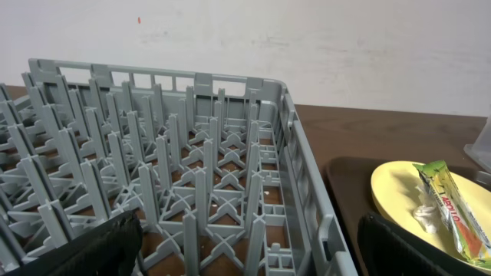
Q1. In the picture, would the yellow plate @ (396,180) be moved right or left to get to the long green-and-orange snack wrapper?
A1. Right

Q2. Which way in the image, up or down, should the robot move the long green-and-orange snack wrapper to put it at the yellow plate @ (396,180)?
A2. Up

